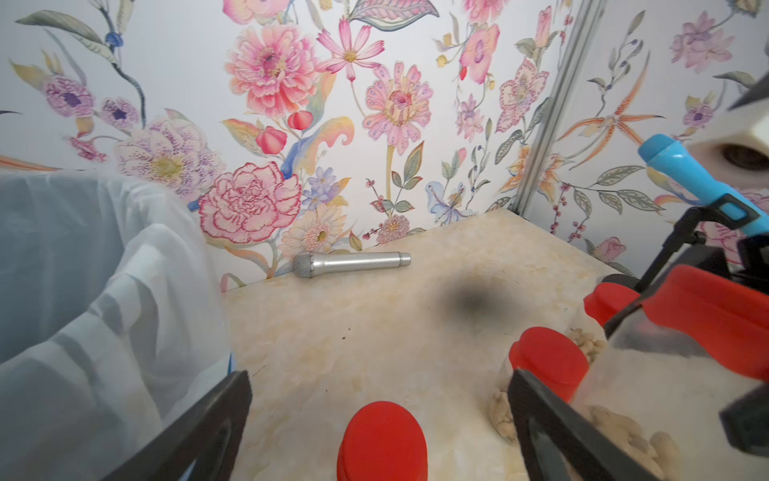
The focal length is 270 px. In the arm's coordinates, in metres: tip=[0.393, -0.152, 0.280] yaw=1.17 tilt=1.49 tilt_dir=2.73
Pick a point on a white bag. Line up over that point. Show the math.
White bag: pixel (116, 334)
Where the gripper would land: below the image
Gap right in the image ≈ -0.119 m
Gap up in the image ≈ 0.027 m
Image right, in the arm's axes = (cos(yaw), sin(yaw)) = (cos(1.17), sin(1.17)) = (0.390, 0.921)
Image up, in the arm's axes = (-sin(yaw), cos(yaw)) = (-0.921, 0.390)
Move = gap right · image right + gap up · image up = -0.119 · (0.390, 0.921) + 0.027 · (-0.921, 0.390) = (-0.071, -0.099) m
Goal = tip + move = (0.393, -0.152) + (-0.071, -0.099) = (0.322, -0.251) m
Distance to move = √((-0.071)² + (-0.099)²) = 0.122 m
Lined up before moving (within 0.02 m)? 0.122 ≥ 0.02, so no
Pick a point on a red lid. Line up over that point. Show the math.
Red lid: pixel (383, 449)
Where the gripper would land: below the image
Gap right in the image ≈ 0.011 m
Gap up in the image ≈ 0.039 m
Image right, in the arm's axes = (cos(yaw), sin(yaw)) = (cos(1.17), sin(1.17)) = (0.390, 0.921)
Image up, in the arm's axes = (-sin(yaw), cos(yaw)) = (-0.921, 0.390)
Move = gap right · image right + gap up · image up = 0.011 · (0.390, 0.921) + 0.039 · (-0.921, 0.390) = (-0.032, 0.025) m
Goal = tip + move = (0.393, -0.152) + (-0.032, 0.025) = (0.361, -0.127) m
Distance to move = √((-0.032)² + 0.025²) = 0.041 m
Lined up before moving (within 0.02 m)? 0.041 ≥ 0.02, so no
